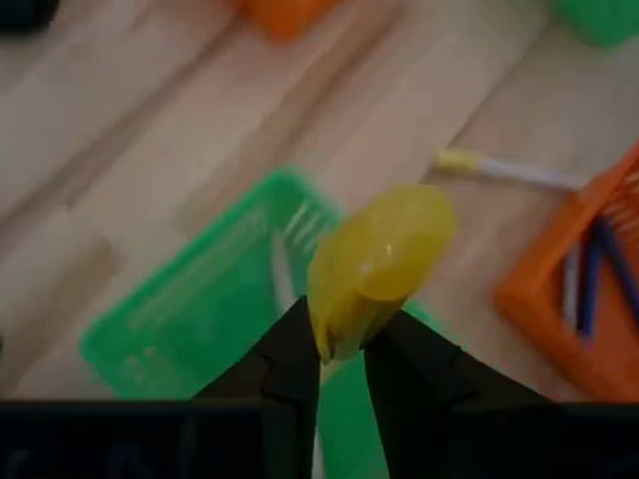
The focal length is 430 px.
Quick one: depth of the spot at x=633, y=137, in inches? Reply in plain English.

The depth of the spot at x=633, y=137 is 11.4 in.

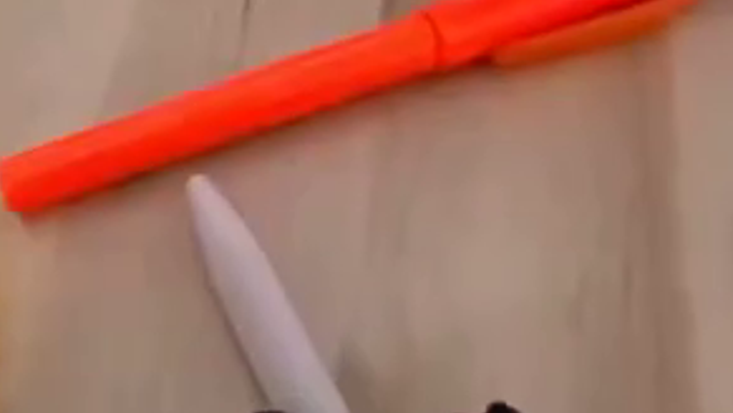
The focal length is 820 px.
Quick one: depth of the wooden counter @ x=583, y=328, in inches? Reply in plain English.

The depth of the wooden counter @ x=583, y=328 is 4.7 in.

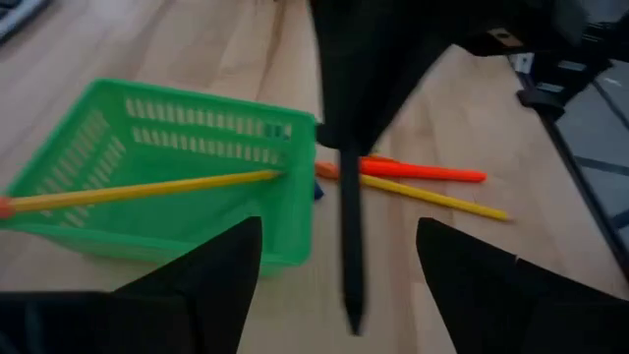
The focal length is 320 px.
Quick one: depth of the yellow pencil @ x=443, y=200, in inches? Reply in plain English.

The depth of the yellow pencil @ x=443, y=200 is 10.7 in.

